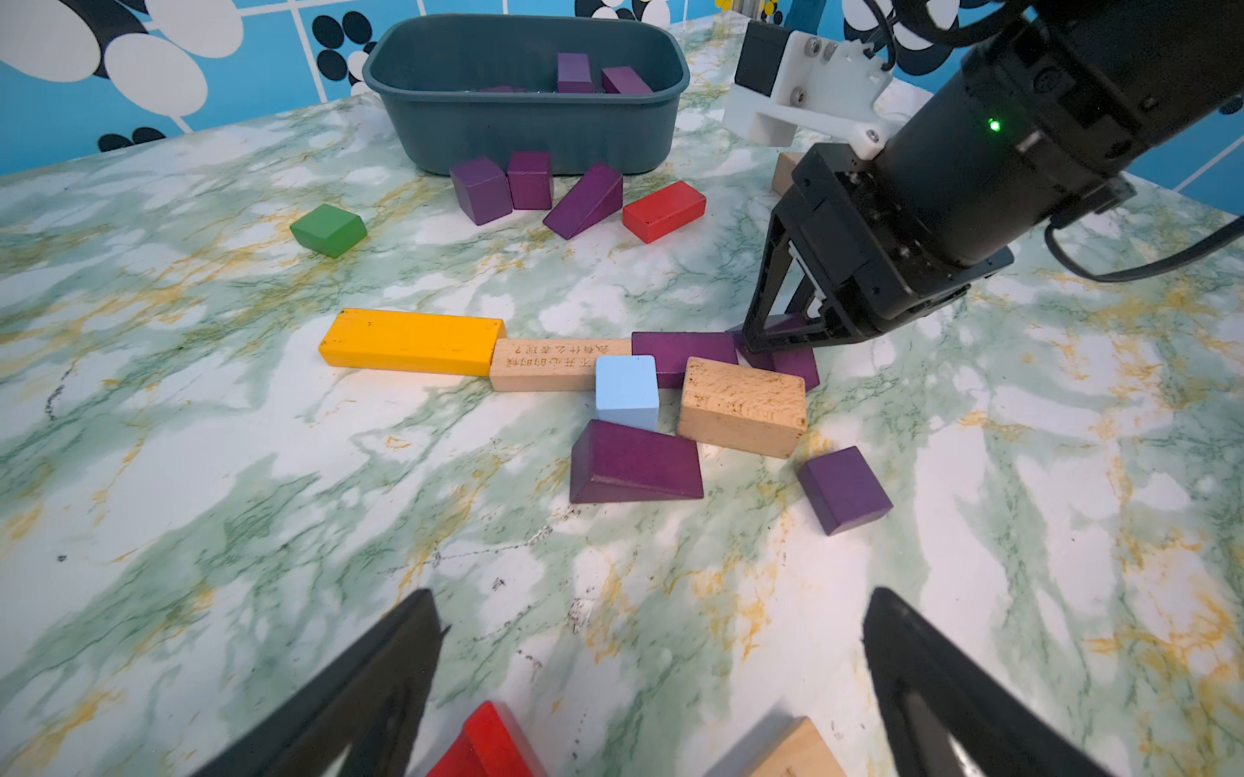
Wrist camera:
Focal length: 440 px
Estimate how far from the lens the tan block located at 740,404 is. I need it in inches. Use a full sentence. In camera coordinates, the tan block located at 740,404 has a depth of 8.2 inches.
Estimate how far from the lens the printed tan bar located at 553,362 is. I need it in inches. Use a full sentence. In camera coordinates, the printed tan bar located at 553,362 has a depth of 9.2 inches.
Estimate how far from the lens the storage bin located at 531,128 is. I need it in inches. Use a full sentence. In camera coordinates, the storage bin located at 531,128 has a depth of 12.8 inches.
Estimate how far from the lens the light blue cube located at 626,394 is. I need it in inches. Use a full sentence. In camera coordinates, the light blue cube located at 626,394 has a depth of 8.2 inches.
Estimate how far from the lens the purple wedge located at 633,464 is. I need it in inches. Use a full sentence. In camera coordinates, the purple wedge located at 633,464 has a depth of 7.9 inches.
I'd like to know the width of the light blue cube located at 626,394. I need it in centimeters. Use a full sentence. For the light blue cube located at 626,394, the width is 3.0 centimeters.
